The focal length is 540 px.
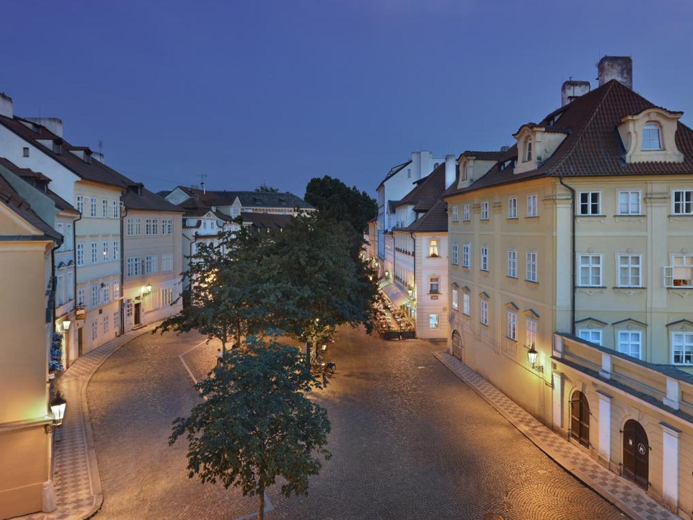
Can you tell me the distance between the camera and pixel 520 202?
2309cm

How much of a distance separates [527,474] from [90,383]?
22.0 meters

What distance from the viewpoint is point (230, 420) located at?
37.6 ft

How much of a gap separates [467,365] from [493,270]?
711cm

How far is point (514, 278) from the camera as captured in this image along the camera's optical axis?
939 inches

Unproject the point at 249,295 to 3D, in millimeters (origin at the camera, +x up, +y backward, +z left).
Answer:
(-1578, -24260, 4176)

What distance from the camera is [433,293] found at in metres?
39.3

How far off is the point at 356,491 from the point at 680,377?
31.6 feet

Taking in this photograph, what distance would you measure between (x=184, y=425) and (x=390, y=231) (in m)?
37.5

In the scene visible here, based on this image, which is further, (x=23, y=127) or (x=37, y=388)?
(x=23, y=127)

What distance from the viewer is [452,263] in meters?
33.6

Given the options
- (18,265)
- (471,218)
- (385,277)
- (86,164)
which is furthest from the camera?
(385,277)

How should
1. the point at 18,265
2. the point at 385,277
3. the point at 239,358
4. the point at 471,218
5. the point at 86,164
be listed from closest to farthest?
the point at 239,358 < the point at 18,265 < the point at 471,218 < the point at 86,164 < the point at 385,277

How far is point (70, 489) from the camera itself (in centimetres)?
1684

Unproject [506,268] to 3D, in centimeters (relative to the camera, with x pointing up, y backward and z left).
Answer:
(-39, -2484, -754)

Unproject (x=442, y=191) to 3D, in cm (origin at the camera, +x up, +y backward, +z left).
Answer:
(546, -4291, -772)

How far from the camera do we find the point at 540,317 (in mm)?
21273

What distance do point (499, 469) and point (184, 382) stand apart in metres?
17.4

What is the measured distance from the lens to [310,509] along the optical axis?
15.1m

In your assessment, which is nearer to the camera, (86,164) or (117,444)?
(117,444)

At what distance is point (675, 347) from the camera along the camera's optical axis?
19.6 metres

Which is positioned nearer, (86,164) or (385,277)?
(86,164)

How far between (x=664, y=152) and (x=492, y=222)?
881 cm
